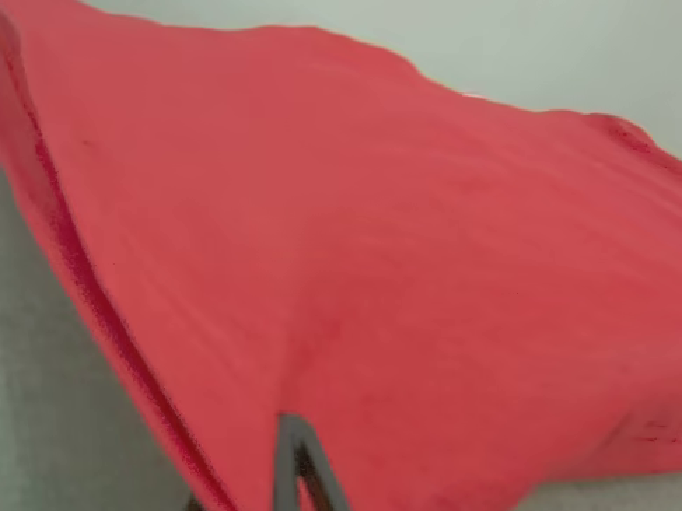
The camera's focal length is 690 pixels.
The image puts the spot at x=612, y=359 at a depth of 8 inches.
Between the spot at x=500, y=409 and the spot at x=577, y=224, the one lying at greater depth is the spot at x=577, y=224.
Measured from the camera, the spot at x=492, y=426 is 7 inches away.
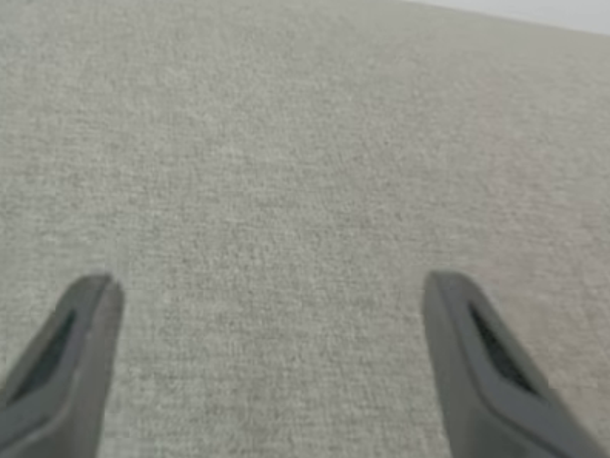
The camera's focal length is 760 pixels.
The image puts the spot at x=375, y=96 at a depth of 11 inches.
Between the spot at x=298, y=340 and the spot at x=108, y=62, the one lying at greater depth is the spot at x=108, y=62.
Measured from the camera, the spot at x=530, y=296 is 8 inches away.
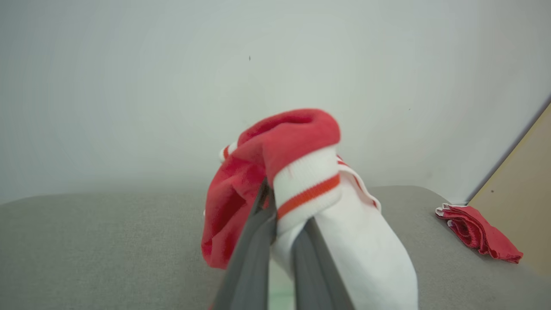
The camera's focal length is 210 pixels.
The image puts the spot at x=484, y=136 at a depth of 36 inches.
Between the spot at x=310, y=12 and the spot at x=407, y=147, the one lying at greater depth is the spot at x=407, y=147.
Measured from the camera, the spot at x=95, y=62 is 15 inches away.
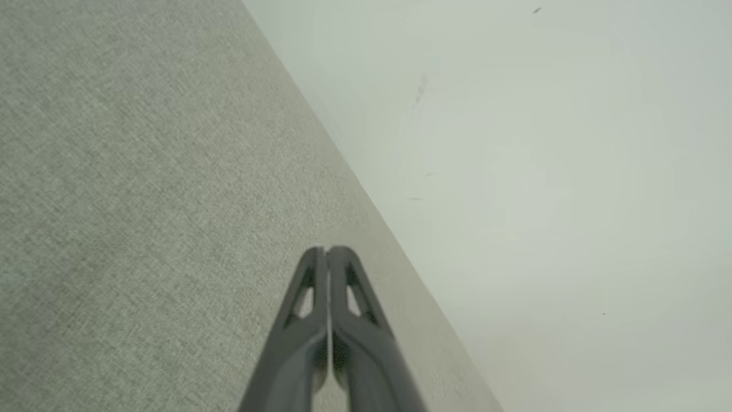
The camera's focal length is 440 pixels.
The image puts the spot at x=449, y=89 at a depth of 23 inches.
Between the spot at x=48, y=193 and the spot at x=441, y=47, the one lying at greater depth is the spot at x=441, y=47.
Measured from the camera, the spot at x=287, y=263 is 9 inches away.
